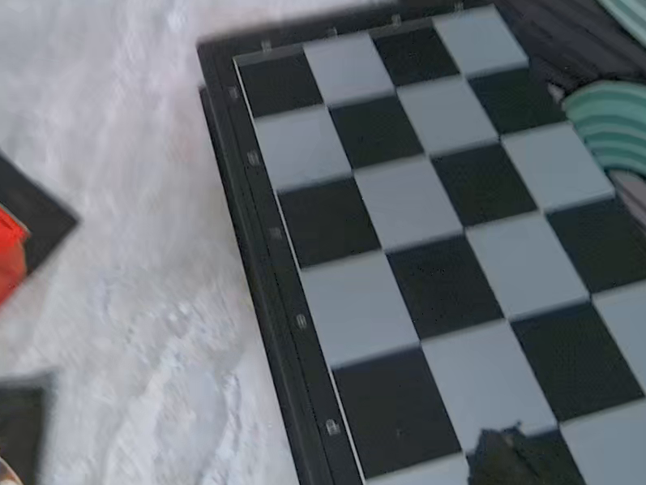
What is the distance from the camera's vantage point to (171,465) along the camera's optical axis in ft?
0.83

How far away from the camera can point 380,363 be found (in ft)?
0.83

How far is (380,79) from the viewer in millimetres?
315

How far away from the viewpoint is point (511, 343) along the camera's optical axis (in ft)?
0.88

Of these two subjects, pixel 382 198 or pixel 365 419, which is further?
pixel 382 198

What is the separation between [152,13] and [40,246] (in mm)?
175

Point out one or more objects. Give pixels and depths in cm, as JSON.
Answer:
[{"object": "checkerboard", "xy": [464, 217], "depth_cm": 29.1}]

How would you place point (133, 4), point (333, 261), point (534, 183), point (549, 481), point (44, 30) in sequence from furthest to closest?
1. point (133, 4)
2. point (44, 30)
3. point (534, 183)
4. point (333, 261)
5. point (549, 481)

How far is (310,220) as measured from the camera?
27.2 centimetres

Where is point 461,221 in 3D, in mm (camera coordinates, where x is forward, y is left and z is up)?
(290, -64, 12)

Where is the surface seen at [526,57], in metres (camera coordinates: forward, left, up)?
(0.347, -0.117, 0.104)

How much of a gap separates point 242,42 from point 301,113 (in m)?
0.06

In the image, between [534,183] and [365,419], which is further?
[534,183]

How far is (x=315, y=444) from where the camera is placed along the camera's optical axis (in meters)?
0.24

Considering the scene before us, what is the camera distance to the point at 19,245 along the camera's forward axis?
271mm

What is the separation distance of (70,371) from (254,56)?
0.607ft

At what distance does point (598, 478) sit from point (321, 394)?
0.11m

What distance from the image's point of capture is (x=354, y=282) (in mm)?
264
